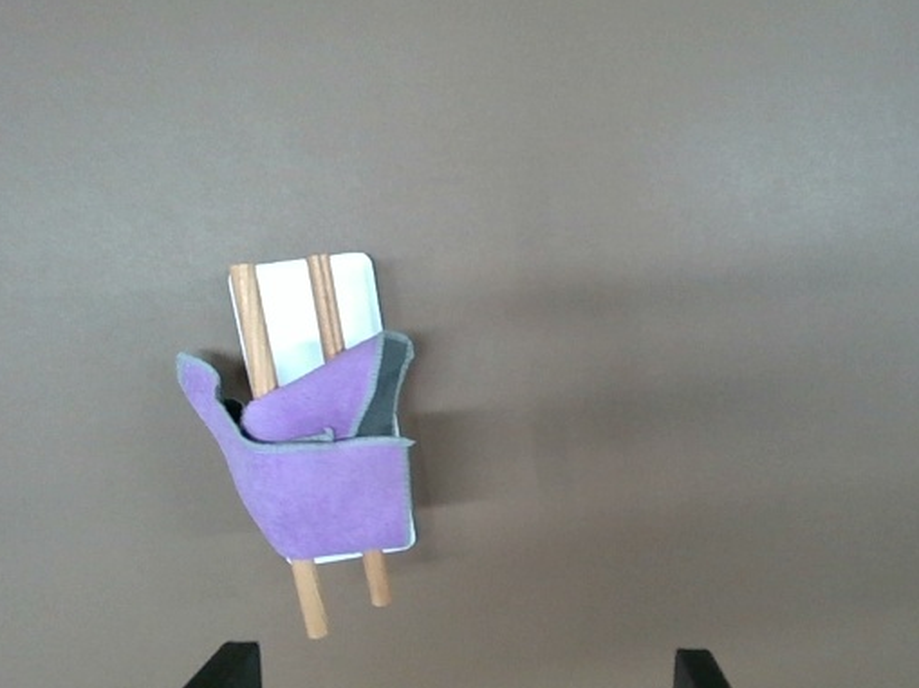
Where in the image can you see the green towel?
no green towel in view
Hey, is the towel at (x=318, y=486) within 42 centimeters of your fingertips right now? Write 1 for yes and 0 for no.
1
